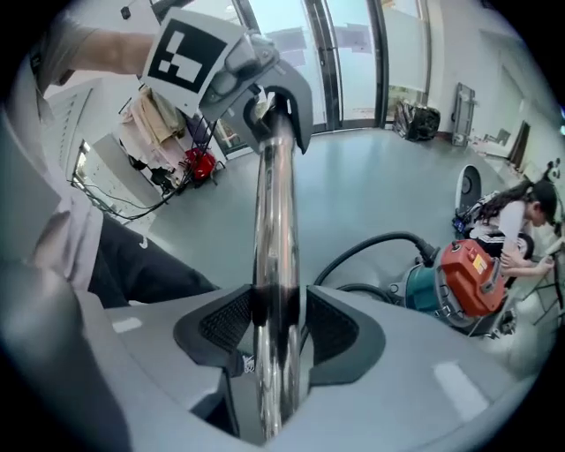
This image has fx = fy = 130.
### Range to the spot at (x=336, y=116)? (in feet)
4.9 feet

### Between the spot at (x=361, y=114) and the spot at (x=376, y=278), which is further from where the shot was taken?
the spot at (x=361, y=114)

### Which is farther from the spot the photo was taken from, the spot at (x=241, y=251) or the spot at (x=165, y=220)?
the spot at (x=165, y=220)

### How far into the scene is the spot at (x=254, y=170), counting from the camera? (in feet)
4.9 feet

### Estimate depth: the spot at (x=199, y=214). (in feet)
4.2 feet

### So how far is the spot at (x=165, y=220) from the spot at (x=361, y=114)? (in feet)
10.0 feet

